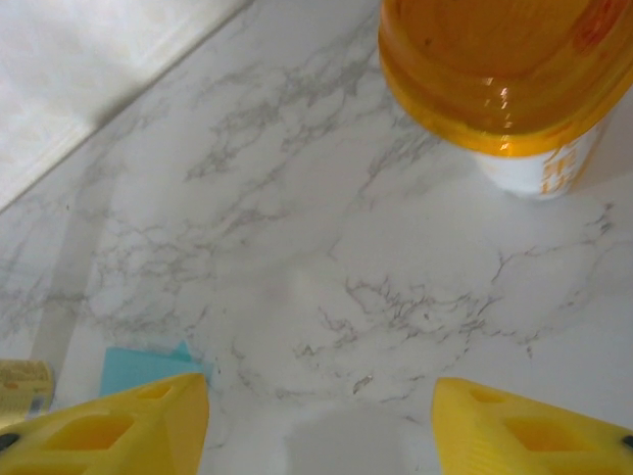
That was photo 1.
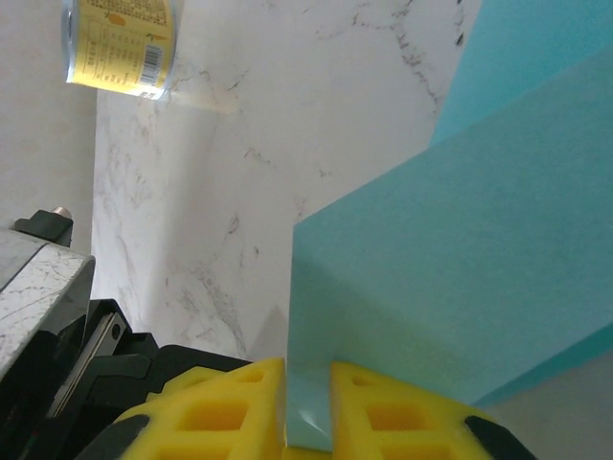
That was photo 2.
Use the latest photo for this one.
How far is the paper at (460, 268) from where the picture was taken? 6.7 cm
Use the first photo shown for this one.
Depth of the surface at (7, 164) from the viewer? 56.4 cm
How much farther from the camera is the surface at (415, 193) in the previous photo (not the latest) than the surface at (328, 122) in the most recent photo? 11.7 cm
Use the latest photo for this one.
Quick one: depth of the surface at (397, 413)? 7.1 cm
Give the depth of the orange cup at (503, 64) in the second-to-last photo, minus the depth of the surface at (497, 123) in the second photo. 7.2 cm
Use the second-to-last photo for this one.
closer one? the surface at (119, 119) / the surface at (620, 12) the surface at (620, 12)
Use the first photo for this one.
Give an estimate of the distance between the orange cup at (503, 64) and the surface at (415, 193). 12.2 cm
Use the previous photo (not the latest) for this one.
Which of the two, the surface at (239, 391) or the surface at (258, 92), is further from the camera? the surface at (258, 92)
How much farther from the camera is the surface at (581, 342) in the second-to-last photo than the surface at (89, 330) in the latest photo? 4.1 cm
